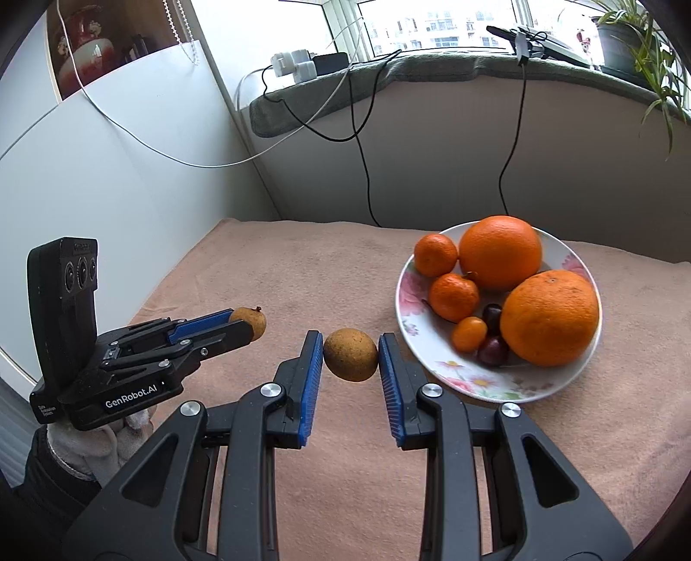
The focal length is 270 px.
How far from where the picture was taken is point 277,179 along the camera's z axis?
1.770ft

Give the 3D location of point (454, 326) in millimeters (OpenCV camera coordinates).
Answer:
(86, 43, 199)

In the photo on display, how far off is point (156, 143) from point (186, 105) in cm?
9.8

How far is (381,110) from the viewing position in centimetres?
33.8

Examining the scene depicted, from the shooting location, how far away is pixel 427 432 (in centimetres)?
6.5

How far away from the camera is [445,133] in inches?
12.80

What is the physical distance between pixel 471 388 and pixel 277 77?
0.623 metres

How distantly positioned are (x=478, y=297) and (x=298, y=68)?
454 mm

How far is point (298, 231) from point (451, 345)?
266 mm

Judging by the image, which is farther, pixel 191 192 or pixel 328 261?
pixel 191 192

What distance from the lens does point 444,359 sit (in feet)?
0.551

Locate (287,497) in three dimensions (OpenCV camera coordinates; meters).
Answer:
(-0.044, 0.163, 0.137)

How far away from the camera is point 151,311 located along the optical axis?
344mm

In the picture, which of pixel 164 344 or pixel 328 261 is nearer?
pixel 164 344

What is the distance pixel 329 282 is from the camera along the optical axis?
0.285 m

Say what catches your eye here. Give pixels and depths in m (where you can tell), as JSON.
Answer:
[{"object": "flowered plate", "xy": [497, 382], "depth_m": 0.144}, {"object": "white cabinet", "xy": [108, 173]}]

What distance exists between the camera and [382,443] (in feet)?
0.517

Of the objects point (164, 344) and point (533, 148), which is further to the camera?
point (533, 148)
